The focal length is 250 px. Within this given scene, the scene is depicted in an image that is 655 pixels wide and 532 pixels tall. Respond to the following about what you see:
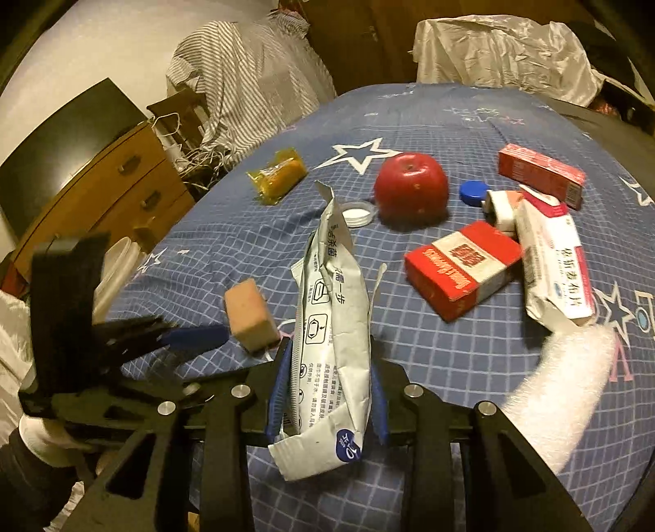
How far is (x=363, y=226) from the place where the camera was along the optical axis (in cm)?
24.7

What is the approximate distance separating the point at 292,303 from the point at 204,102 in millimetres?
1574

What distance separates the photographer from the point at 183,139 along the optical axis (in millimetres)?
1032

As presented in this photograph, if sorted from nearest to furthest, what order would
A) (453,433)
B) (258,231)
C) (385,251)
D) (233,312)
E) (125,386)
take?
(453,433)
(125,386)
(233,312)
(385,251)
(258,231)

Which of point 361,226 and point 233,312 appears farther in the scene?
point 361,226

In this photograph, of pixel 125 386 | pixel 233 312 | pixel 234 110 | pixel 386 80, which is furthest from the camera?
pixel 386 80

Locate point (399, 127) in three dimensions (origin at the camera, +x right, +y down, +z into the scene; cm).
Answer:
(15.0, -31.4, 43.3)

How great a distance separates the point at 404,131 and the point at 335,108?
0.412 meters

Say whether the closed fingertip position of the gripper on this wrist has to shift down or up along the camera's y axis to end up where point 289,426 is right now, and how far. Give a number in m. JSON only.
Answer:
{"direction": "down", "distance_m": 0.023}

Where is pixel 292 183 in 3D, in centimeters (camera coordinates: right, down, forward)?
(-5.0, -14.4, 35.2)

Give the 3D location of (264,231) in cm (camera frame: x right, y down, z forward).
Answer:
(-7.1, -5.6, 27.9)

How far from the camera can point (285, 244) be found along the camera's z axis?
0.864ft

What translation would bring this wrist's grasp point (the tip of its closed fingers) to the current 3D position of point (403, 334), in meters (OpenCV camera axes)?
(0.050, -0.001, 0.030)

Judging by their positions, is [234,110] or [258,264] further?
[234,110]

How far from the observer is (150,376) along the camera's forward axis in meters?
0.189

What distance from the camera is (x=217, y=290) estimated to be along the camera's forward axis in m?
0.239

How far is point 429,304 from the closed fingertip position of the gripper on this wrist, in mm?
83

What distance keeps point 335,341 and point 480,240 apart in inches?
5.47

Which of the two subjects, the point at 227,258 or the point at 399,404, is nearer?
the point at 399,404

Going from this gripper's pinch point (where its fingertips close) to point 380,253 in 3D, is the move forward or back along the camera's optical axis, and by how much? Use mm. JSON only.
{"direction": "forward", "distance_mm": 88}

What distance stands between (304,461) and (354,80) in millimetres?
2706

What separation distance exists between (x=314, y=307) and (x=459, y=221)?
0.184 m

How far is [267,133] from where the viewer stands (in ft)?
3.719

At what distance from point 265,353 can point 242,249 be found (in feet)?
0.459

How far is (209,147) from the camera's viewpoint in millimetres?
1031

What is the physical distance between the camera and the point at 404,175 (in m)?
0.207

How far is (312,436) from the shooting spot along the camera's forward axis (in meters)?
0.077
